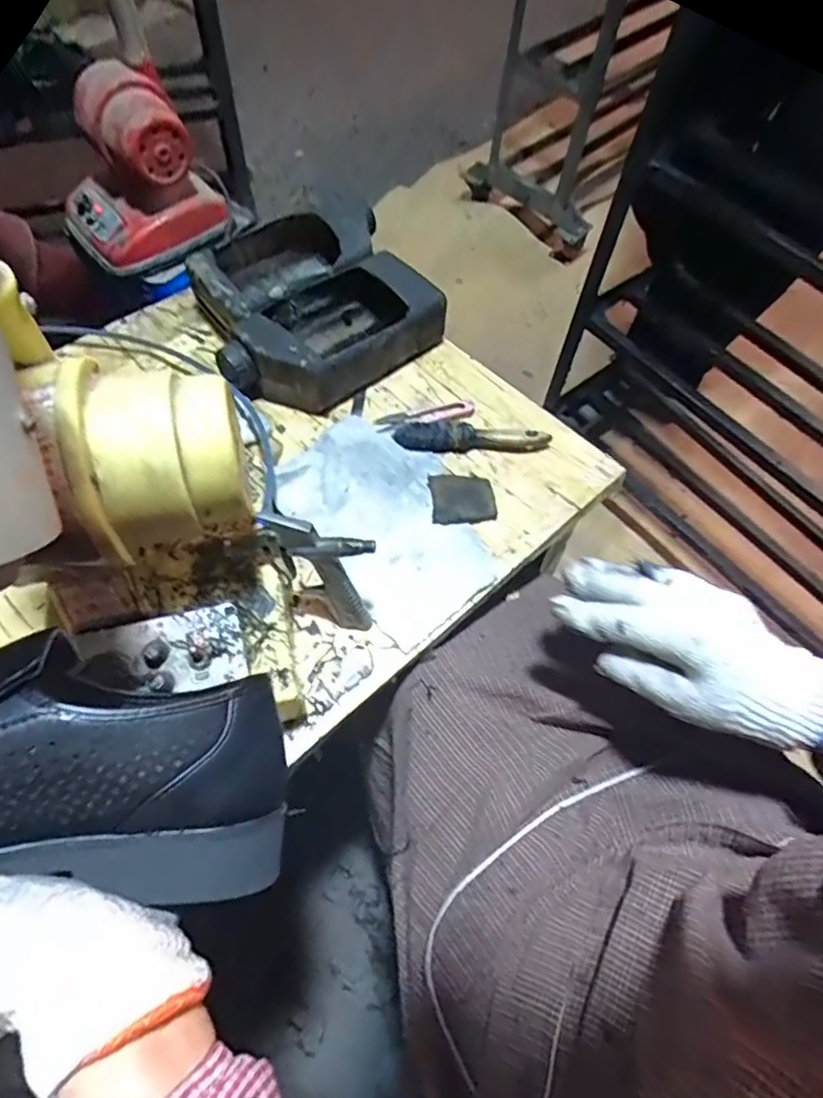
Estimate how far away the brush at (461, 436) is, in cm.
58.9
